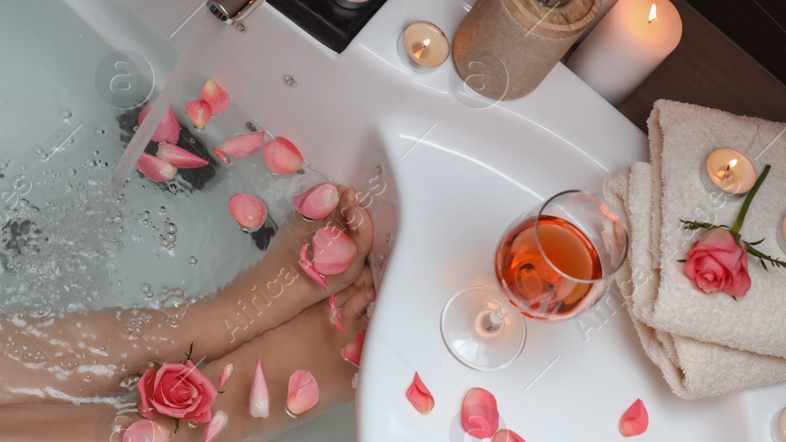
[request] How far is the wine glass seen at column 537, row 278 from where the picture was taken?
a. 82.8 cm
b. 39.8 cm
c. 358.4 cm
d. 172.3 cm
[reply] a.
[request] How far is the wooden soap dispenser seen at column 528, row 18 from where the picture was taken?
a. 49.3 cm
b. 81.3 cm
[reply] b.
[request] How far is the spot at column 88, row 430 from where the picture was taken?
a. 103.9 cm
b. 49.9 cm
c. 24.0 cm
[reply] a.
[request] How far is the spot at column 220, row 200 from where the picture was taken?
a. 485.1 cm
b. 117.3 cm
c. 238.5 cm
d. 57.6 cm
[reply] b.
